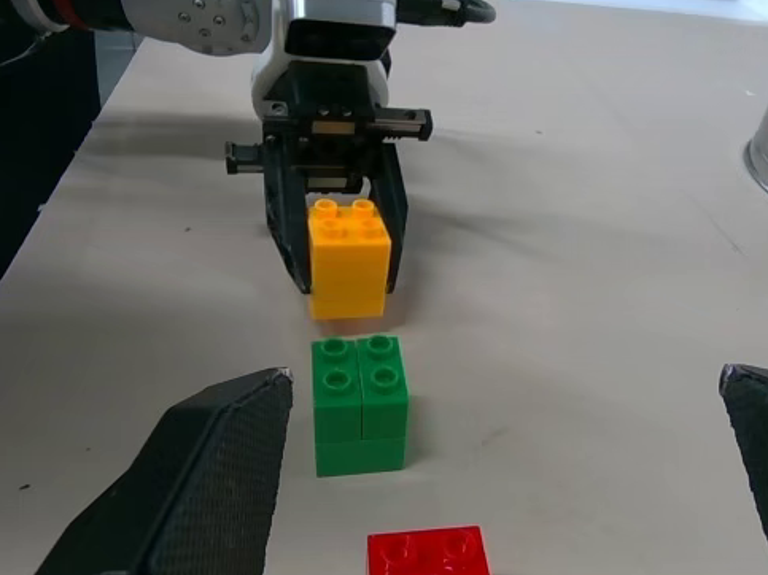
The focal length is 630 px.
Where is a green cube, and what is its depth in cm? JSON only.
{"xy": [384, 382], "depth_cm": 21.3}
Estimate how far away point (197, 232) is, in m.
0.32
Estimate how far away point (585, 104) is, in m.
0.52
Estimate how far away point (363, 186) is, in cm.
33.1
